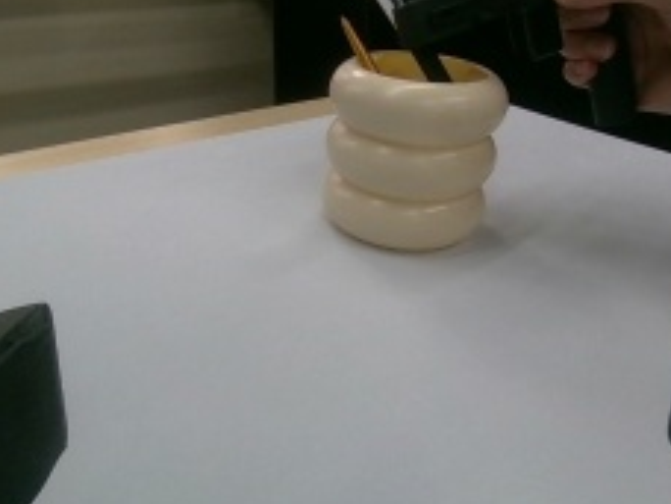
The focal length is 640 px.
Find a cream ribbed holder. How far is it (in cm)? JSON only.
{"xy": [413, 154], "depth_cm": 34.6}
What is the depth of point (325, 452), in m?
0.24
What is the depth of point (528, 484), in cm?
23.0
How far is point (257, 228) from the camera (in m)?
0.39
